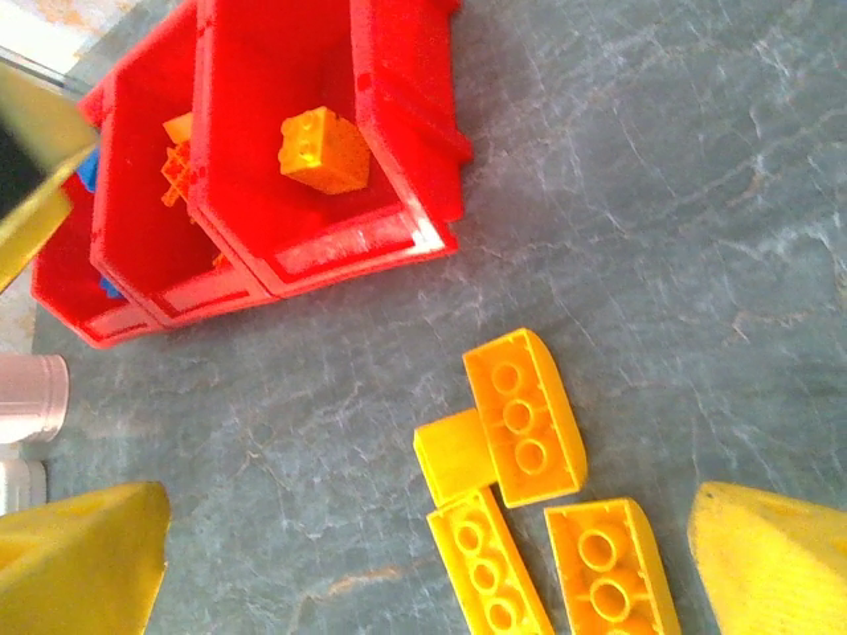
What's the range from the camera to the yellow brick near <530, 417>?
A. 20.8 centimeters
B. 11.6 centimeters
A
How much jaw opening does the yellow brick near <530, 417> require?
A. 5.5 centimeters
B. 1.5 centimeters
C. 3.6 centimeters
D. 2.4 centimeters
C
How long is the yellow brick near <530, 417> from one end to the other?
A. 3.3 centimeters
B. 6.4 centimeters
B
